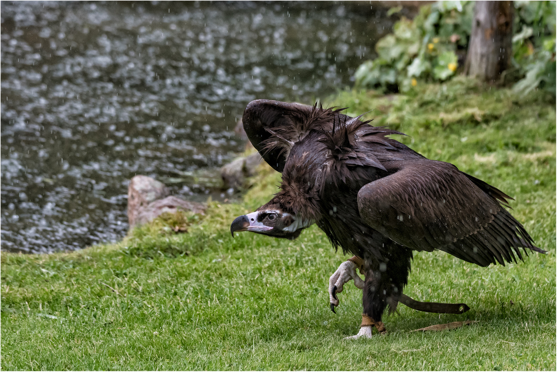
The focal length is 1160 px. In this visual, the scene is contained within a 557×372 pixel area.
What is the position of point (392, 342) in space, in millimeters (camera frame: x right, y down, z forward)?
(864, 1190, 8805)

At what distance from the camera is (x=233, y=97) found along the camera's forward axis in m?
26.9

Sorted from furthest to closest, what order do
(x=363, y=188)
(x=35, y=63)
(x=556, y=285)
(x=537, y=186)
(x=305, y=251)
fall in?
1. (x=35, y=63)
2. (x=537, y=186)
3. (x=305, y=251)
4. (x=556, y=285)
5. (x=363, y=188)

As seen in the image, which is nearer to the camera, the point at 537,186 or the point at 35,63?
the point at 537,186

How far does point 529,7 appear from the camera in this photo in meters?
21.8

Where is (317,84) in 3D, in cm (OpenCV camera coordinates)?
(97, -250, 2869)

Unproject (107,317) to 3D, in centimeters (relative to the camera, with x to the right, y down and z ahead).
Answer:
(-151, 116, 1026)

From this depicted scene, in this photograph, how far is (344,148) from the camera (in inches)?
347

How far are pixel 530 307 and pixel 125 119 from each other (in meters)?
14.9

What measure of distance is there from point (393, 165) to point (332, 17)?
111 feet

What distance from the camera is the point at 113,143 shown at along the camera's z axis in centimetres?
2180

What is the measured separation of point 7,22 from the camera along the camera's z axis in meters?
33.1

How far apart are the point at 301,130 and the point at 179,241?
177 inches

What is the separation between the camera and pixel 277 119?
10.2m

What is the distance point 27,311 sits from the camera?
10.9 metres

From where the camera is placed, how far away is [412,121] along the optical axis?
19.8 metres

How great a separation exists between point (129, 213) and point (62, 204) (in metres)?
1.20

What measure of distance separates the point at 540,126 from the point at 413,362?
11.3 m

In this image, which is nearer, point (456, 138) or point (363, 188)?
point (363, 188)

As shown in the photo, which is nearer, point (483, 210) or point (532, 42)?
point (483, 210)

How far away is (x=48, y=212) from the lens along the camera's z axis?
17172mm

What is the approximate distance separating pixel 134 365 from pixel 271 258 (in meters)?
4.44

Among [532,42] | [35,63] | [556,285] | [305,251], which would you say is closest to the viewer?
[556,285]
